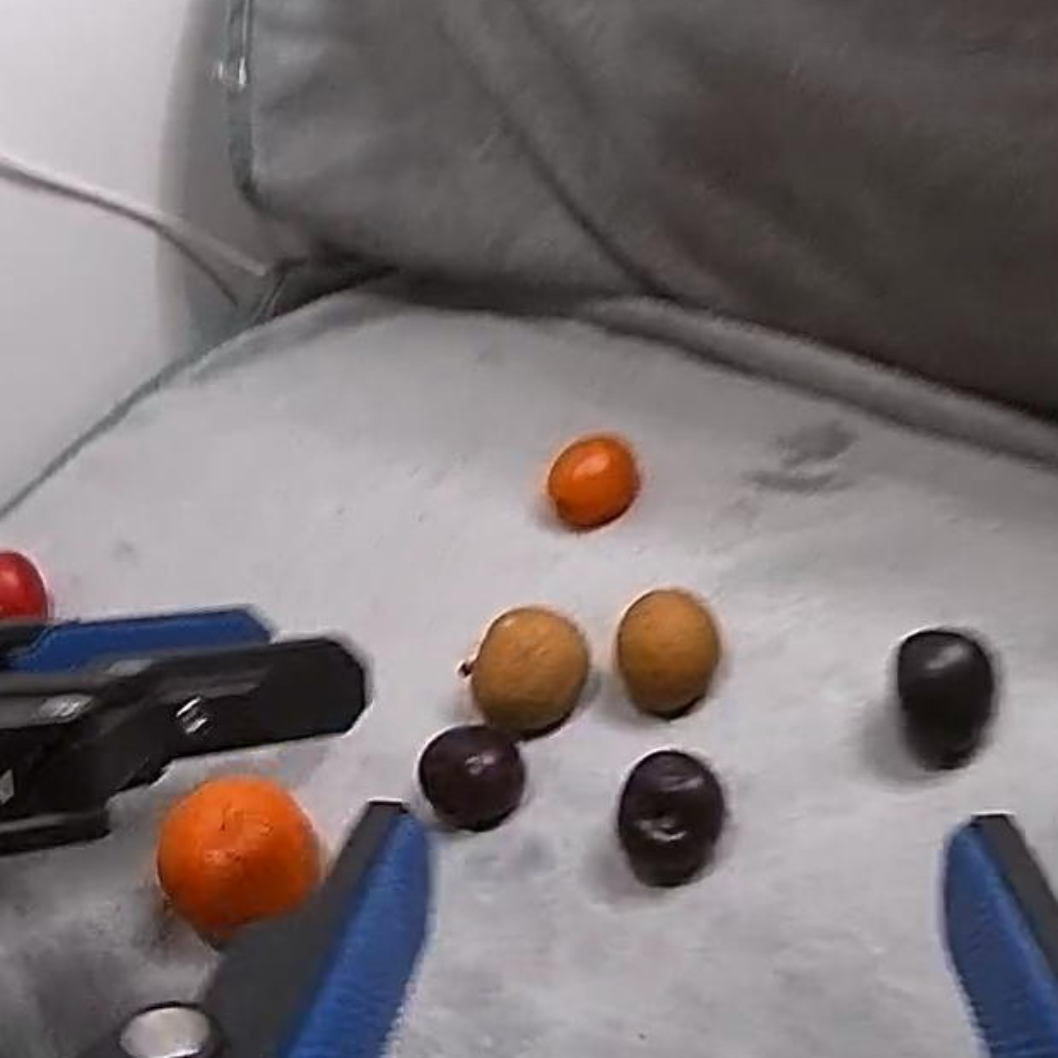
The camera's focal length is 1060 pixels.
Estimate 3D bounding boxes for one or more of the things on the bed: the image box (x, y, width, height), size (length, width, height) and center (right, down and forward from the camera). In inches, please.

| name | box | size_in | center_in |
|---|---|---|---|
| dark purple grape | [615, 750, 111, 137] | [0.8, 0.8, 0.7] | [1.1, 2.4, 8.1] |
| dark purple grape | [892, 629, 106, 140] | [0.8, 0.7, 0.9] | [3.4, 1.5, 8.1] |

